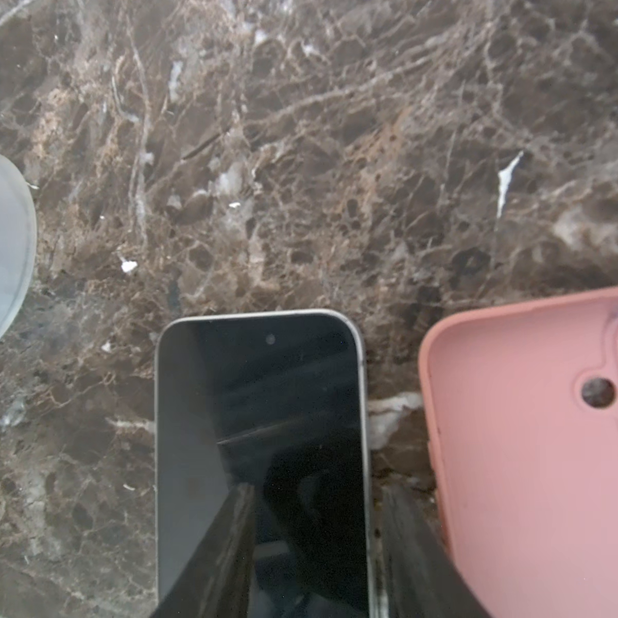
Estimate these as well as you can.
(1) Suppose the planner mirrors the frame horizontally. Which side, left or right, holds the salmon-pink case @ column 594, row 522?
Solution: left
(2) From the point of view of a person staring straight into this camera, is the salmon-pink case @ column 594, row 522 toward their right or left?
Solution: left
